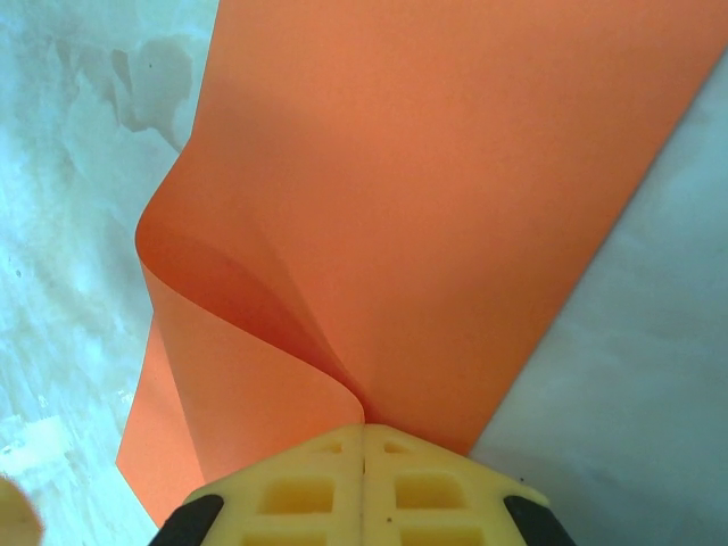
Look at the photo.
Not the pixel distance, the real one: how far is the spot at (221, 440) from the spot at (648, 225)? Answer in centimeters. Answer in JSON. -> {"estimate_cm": 11.4}
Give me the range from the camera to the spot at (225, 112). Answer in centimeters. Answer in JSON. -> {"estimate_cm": 10.6}
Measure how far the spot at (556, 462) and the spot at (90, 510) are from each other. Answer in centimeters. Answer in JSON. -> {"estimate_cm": 19.2}
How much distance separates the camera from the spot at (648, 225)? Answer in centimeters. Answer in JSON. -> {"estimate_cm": 6.2}
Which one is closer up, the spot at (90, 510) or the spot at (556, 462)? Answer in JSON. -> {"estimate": "spot at (556, 462)"}
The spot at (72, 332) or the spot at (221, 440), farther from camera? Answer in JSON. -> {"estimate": "spot at (72, 332)"}
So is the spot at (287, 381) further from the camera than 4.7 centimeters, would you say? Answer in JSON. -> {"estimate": true}
